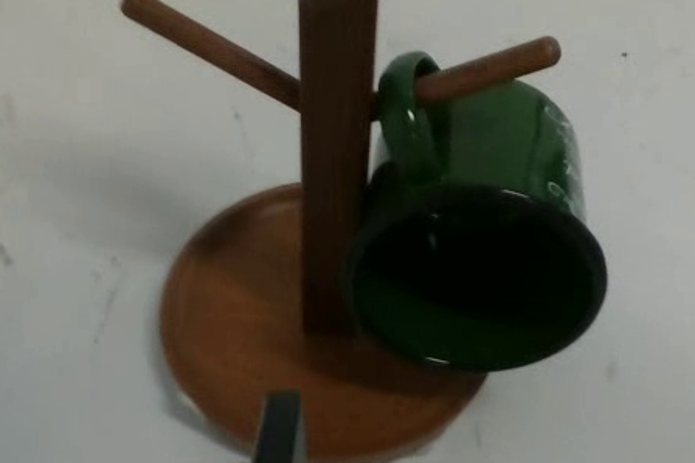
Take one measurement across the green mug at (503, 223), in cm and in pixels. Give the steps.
Real size: about 7.8 cm
Edges: (367, 197), (596, 241)
Size in pixels = sqrt((596 - 367)^2 + (241 - 197)^2) = 233 px
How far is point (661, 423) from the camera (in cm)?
39.9
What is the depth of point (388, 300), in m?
0.35
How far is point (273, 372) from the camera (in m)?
0.39
